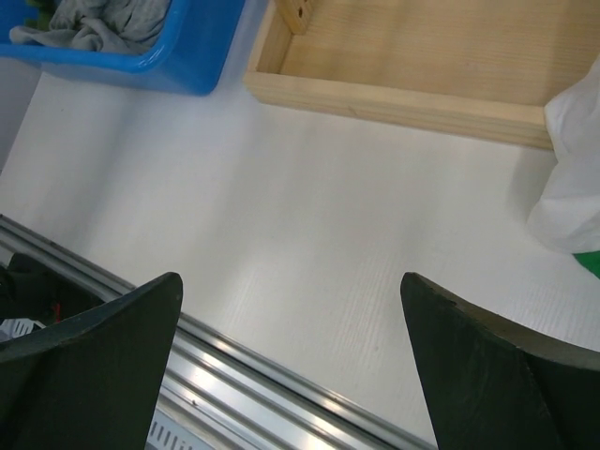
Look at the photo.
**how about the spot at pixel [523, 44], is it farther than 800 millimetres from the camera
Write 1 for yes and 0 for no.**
0

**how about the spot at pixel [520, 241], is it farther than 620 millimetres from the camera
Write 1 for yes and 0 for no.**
0

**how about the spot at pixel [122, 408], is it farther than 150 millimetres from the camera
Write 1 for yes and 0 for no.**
0

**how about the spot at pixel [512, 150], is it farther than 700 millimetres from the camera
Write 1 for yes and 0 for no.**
0

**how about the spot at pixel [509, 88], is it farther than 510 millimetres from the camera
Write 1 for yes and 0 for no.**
0

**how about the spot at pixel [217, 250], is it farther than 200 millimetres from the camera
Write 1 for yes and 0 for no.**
1

